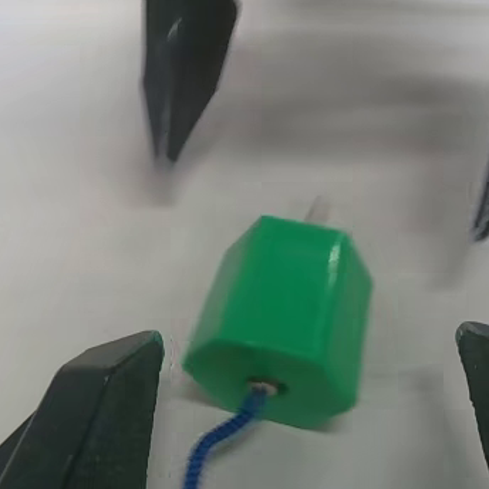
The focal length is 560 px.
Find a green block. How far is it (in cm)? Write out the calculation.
Location: (285, 313)
Edge pixels: (206, 299), (363, 340)
Apparent size = √((363 - 206)² + (340 - 299)²) = 162 px
Actual size ≈ 2.9 cm
Distance from the camera = focal length · actual size / apparent size = 560 · 2.9 / 162 = 10.0 cm
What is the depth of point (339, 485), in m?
0.10
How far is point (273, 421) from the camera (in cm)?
10.7
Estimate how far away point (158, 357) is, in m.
0.09
